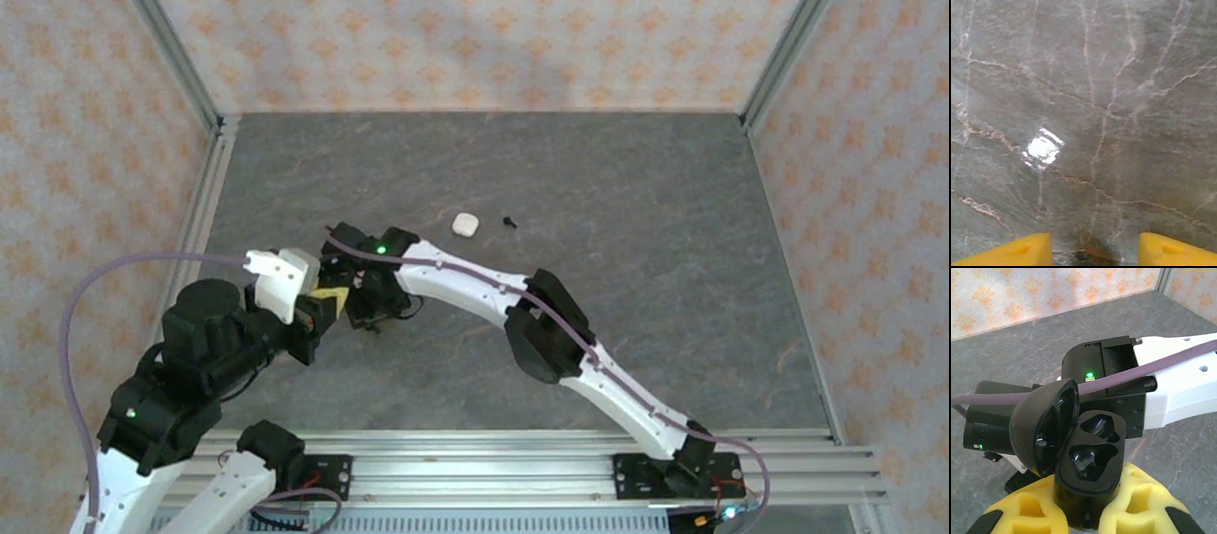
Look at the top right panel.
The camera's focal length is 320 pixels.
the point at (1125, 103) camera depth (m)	0.084
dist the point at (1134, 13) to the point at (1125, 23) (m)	0.003
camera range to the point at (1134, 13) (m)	0.077
